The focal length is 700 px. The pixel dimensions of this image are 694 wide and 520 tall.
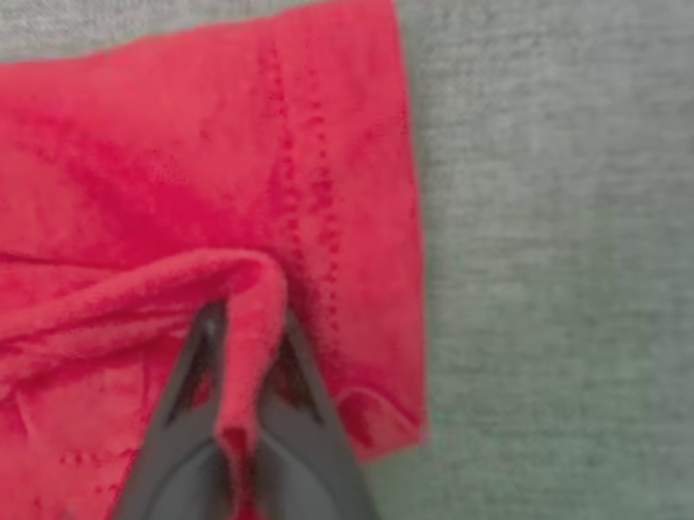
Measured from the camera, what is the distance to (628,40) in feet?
0.359

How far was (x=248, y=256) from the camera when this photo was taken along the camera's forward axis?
0.100 metres

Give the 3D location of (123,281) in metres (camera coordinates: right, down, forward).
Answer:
(-0.034, 0.003, 0.102)

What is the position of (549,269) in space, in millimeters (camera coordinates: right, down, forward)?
(29, 1, 107)

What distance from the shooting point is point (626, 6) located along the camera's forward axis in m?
0.110

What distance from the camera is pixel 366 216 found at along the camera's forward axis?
0.342ft

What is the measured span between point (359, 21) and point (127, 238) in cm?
4.8

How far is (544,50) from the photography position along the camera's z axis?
11.0cm

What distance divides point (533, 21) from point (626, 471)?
6.8cm

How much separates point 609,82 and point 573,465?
0.057 metres

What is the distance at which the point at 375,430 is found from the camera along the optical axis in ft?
0.351

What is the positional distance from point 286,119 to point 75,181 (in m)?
0.035

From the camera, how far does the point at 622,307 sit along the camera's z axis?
4.19 inches

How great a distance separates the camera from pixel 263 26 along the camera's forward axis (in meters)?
0.105

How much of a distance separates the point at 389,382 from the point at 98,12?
0.261 ft

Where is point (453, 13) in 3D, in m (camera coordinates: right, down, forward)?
(0.016, -0.038, 0.111)

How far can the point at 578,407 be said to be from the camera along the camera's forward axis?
0.106 meters

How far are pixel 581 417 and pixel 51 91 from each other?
0.313 ft
